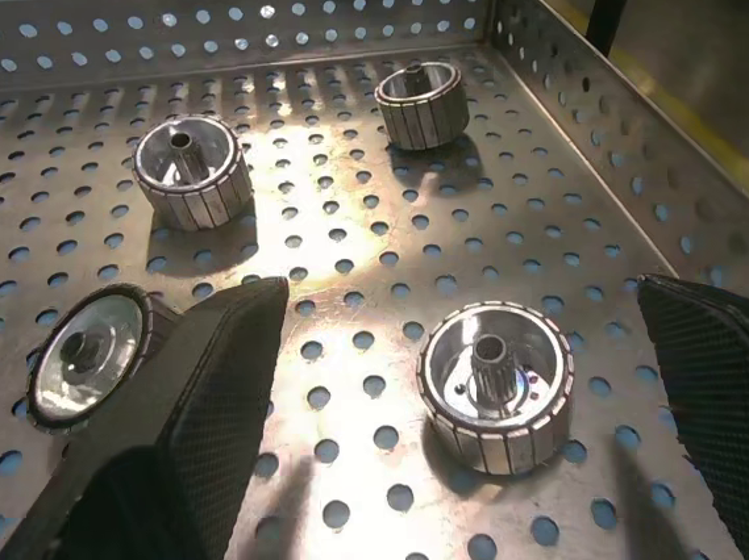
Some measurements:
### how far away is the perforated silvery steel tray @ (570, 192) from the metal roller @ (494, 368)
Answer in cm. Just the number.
9.7

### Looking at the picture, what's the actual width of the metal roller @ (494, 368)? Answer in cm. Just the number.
3.7

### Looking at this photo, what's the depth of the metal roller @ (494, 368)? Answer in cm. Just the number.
12.6

